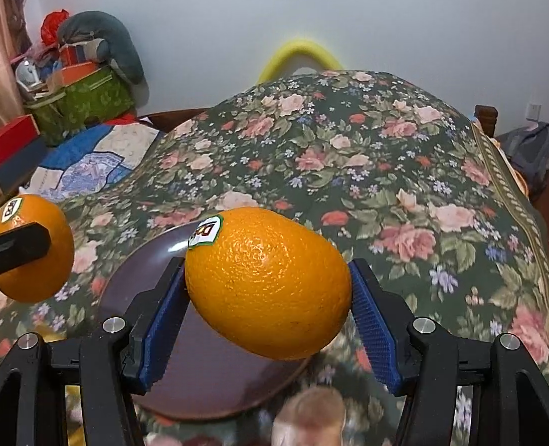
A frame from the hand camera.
Between the point at (x=465, y=141) and the point at (x=315, y=242), the nearer to the camera turns out to be the point at (x=315, y=242).
Between the point at (x=488, y=124) and the point at (x=375, y=418), the nearer to the camera turns out to be the point at (x=375, y=418).
Between the point at (x=364, y=191) and the point at (x=441, y=300), the nearer to the camera turns out to be the point at (x=441, y=300).
The scene depth at the point at (x=51, y=38) is 127.5 cm.
The Euclidean distance from the point at (x=375, y=418) to the point at (x=315, y=242) measures 14.7 cm.
